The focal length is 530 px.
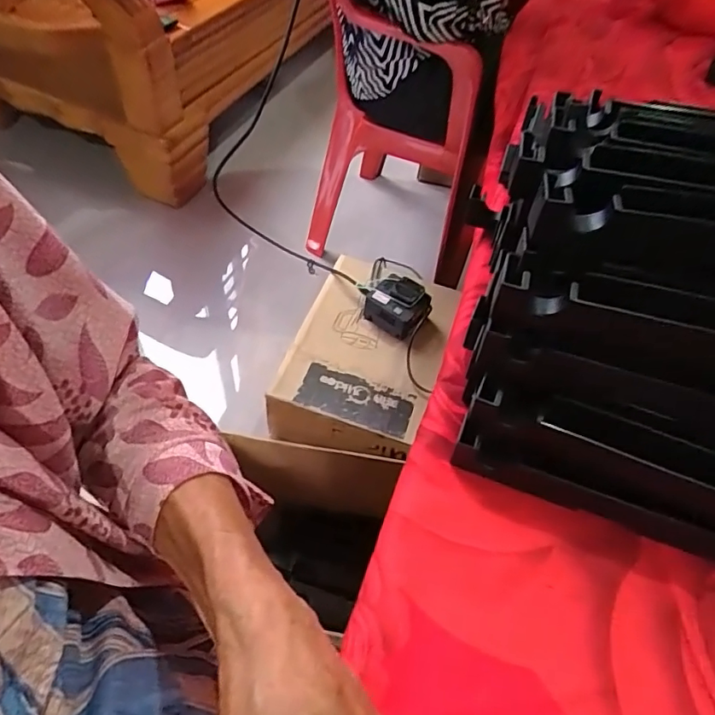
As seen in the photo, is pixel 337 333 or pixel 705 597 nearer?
pixel 705 597

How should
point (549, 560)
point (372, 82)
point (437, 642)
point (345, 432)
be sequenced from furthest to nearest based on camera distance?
point (372, 82), point (345, 432), point (549, 560), point (437, 642)

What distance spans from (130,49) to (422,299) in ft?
2.427

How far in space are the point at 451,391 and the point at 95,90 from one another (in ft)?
3.746

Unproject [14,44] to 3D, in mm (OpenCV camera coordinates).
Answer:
(-751, -686, 1169)

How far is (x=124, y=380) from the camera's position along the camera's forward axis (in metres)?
0.306

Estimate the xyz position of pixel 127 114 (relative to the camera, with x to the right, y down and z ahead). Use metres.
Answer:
(-0.476, -0.502, 1.102)

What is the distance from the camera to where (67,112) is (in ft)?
3.890

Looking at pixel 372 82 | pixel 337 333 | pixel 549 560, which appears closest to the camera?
pixel 549 560

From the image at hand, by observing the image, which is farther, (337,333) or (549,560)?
(337,333)

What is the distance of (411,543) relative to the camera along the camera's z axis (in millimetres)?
311

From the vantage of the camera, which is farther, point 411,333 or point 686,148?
point 411,333

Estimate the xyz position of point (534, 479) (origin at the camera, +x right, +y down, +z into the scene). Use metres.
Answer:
(0.108, 0.075, 0.326)

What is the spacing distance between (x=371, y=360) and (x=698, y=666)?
22.53 inches

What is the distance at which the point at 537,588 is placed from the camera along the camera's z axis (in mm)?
297

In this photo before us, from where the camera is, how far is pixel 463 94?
3.305ft

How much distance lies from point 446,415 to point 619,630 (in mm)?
155

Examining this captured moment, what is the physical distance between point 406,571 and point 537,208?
8.39 inches

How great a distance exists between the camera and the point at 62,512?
0.230 metres

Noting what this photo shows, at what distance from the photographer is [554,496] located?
1.078 ft

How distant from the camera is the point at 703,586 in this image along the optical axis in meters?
0.303

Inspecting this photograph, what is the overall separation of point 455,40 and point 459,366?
68.1 centimetres

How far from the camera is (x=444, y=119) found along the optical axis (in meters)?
1.091
